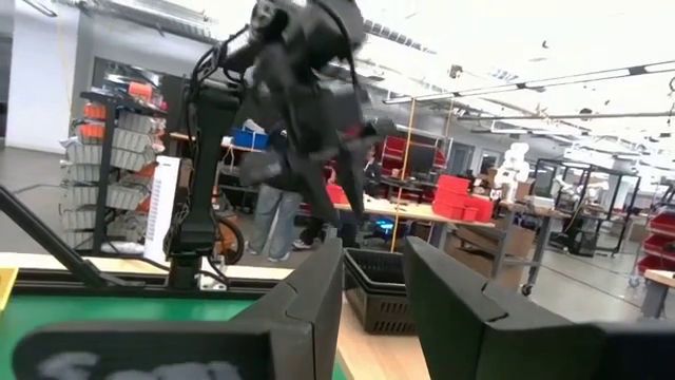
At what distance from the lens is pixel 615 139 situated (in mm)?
4681

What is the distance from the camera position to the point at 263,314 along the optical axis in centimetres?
6.0

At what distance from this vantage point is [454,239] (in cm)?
372.5

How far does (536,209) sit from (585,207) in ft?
7.147

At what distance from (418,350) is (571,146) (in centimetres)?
559.4

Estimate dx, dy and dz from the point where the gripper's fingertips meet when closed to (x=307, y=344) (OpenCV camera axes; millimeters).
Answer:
(-15, 5, -57)

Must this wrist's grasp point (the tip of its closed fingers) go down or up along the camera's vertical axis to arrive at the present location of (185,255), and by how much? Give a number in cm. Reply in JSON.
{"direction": "down", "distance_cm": 10.5}

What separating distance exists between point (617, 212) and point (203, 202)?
583.5 cm

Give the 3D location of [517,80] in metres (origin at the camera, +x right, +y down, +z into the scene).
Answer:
(2.305, -1.428, 4.365)

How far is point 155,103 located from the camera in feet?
9.364

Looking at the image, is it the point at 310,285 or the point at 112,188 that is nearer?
the point at 310,285

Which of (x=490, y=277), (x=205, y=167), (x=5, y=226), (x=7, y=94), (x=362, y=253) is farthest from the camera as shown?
(x=7, y=94)

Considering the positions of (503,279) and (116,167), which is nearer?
(116,167)

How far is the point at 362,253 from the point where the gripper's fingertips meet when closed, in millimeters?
341

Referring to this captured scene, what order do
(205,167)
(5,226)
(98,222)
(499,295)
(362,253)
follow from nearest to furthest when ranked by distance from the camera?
1. (499,295)
2. (362,253)
3. (205,167)
4. (98,222)
5. (5,226)

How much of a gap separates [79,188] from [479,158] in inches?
189.31

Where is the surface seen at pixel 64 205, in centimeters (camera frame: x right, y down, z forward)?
(-180.8, 9.2, 222.3)

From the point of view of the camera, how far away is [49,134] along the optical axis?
4423 mm

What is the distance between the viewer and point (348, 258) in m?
0.416

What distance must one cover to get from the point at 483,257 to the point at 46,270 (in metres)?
3.511

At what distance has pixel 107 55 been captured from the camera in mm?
4450

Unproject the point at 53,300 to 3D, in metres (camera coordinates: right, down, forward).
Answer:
(-0.469, 0.179, 0.554)

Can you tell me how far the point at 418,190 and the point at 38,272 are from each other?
3491mm

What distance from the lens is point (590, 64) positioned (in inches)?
154.27

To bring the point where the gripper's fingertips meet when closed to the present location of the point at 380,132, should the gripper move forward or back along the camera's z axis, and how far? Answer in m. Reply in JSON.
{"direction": "forward", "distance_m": 0.284}

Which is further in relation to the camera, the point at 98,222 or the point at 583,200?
the point at 583,200

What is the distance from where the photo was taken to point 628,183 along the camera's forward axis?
4670 millimetres
